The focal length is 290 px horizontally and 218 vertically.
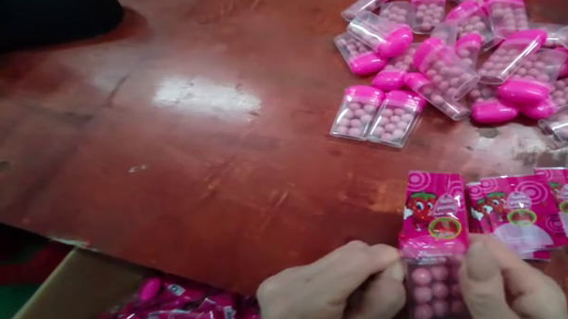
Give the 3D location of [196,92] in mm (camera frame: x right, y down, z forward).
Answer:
(-88, -99, 379)

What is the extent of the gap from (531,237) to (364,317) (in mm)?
136

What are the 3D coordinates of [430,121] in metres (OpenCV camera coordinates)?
(0.128, -0.046, 0.241)

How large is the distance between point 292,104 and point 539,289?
0.918ft

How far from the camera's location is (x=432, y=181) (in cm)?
14.7

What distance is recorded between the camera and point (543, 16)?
0.723 feet

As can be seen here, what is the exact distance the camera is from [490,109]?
0.212 metres

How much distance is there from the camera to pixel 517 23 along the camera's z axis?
20.4cm

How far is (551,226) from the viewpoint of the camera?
161 millimetres

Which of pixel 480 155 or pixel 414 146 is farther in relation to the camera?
pixel 414 146

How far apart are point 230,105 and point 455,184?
0.266 meters

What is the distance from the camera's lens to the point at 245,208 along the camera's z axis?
0.296 meters

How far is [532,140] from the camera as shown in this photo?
0.642 feet

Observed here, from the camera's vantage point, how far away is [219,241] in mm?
296

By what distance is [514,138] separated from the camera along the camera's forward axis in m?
0.203

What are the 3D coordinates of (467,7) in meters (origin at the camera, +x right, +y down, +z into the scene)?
(0.173, -0.203, 0.239)

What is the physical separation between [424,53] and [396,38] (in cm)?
5.2

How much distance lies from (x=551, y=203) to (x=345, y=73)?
250mm

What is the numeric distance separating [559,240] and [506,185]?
6.1 centimetres
